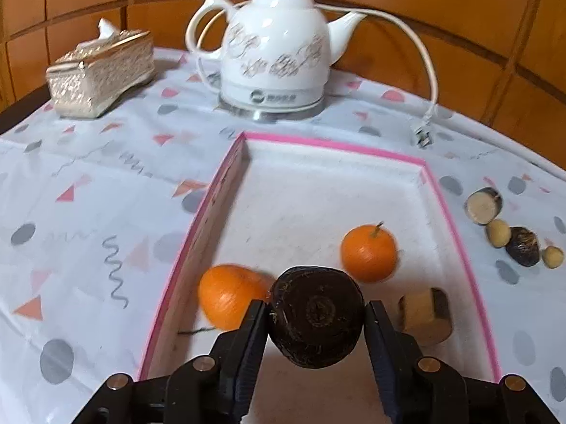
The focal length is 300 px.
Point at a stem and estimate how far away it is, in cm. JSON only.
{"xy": [377, 230], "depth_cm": 19.0}
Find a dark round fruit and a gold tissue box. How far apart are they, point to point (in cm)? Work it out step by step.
Dark round fruit: at (316, 316), depth ≈ 10.7 cm
Gold tissue box: at (101, 74), depth ≈ 29.9 cm
Offset across the image ≈ 39.7 cm
Depth offset = 29.9 - 10.7 = 19.2 cm
Distance = sqrt(offset across the image^2 + depth offset^2) = sqrt(39.7^2 + 19.2^2) = 44.1 cm
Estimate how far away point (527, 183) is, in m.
0.343
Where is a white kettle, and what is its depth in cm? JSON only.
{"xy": [275, 52], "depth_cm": 29.7}
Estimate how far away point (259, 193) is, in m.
0.253
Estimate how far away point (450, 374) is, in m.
0.069
